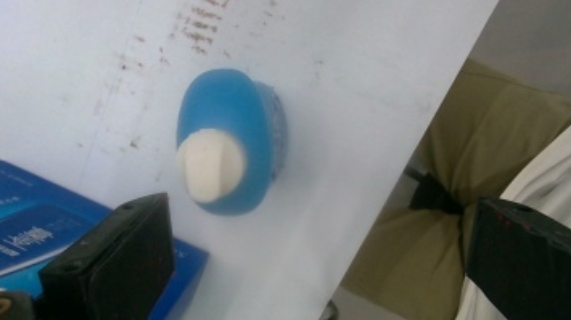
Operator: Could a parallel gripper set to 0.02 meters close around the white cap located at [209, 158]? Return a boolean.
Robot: false
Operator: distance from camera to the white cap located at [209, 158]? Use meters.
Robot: roughly 0.16 meters
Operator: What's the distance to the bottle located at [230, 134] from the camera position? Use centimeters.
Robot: roughly 17 centimeters
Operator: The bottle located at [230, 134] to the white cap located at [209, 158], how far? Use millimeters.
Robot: roughly 19 millimeters
